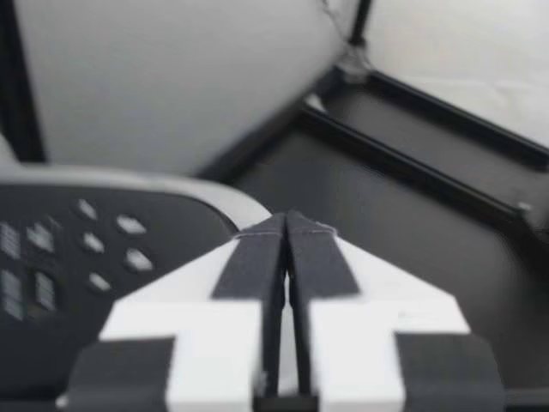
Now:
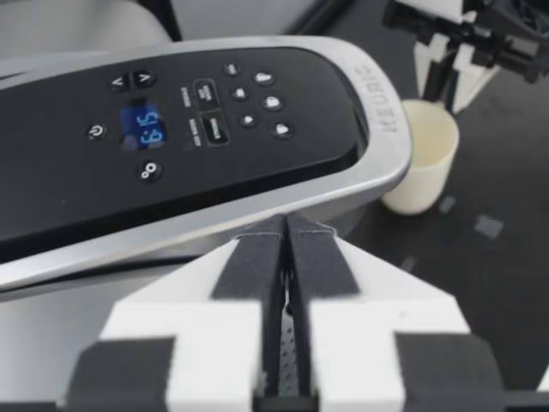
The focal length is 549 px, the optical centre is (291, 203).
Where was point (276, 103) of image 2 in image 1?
[141, 260]
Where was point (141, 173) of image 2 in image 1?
out of view
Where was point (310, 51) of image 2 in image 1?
[198, 201]
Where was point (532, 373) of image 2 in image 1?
out of view
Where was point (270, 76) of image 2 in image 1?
[137, 222]
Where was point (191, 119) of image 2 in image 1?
[8, 271]
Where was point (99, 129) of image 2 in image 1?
out of view
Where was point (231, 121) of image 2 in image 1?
[71, 281]
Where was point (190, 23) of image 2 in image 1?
[67, 158]
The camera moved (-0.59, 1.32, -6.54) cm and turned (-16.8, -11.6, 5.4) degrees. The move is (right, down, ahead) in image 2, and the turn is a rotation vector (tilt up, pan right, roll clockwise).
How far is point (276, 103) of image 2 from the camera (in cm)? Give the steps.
Match in image 1: (141, 260)
Lens distortion: small
Without the rotation = (141, 260) rotated by (16.8, 11.6, -5.4) degrees = (254, 107)
Shift in x = 254 - 276 = -22 px
Pixels from centre = 254 - 291 = -37 px
Depth = (focal length * move right - pixels from centre * move ahead) / shift = (549 * (-0.59) - (-37) * (-6.54)) / (-22) = (-323.91 - 241.98) / (-22) = -565.89 / (-22) = 25.7 cm
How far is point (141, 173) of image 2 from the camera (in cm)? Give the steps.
Match in image 1: out of view, so can't triangulate
Depth ≈ 22.5 cm
